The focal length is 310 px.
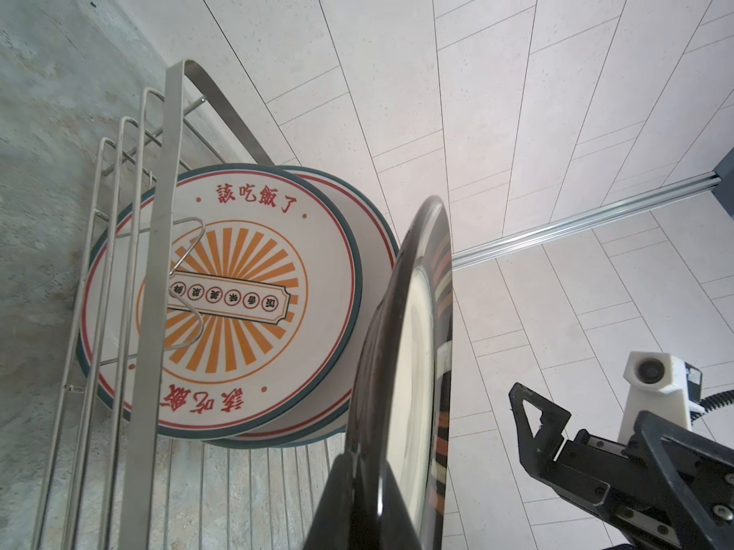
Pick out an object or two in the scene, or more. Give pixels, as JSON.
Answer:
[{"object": "plate", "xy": [409, 356]}]

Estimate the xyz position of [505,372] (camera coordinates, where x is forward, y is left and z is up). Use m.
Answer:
(0.749, -0.333, -0.225)

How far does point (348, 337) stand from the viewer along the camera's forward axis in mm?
186

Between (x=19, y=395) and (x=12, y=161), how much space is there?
0.136 metres

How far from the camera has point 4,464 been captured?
0.458 ft

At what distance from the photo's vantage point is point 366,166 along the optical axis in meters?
0.597

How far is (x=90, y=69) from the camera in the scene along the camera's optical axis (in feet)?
0.866

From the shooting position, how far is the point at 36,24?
230 millimetres

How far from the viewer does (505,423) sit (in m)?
0.704

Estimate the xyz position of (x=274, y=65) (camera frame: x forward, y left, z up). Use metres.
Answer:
(0.430, 0.128, 0.267)

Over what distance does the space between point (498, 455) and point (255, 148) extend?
2.445 feet

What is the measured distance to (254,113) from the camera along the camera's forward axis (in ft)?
1.555

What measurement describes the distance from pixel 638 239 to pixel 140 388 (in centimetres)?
102.5

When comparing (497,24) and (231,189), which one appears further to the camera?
(497,24)

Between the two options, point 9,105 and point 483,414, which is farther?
point 483,414

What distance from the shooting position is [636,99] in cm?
57.7

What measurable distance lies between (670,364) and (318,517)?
1.089 feet
